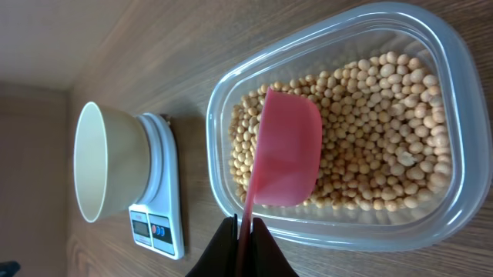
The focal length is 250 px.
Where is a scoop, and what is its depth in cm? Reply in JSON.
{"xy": [286, 161], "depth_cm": 13.3}
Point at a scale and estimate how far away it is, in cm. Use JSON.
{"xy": [155, 211], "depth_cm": 37.4}
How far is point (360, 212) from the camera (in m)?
0.14
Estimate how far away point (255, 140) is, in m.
0.18
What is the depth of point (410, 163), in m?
0.13
